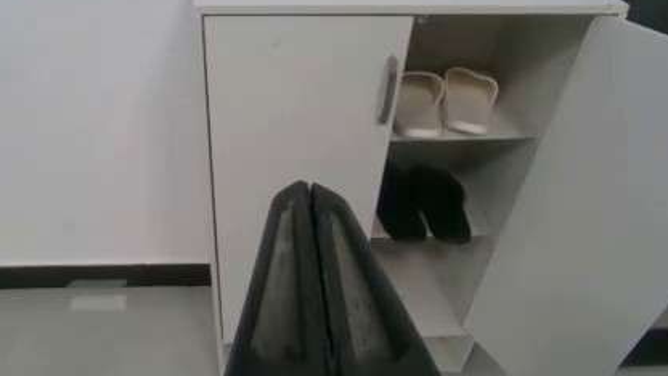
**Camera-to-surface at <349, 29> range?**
0.589 m

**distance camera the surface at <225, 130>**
0.634 m

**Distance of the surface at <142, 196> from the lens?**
0.968 m

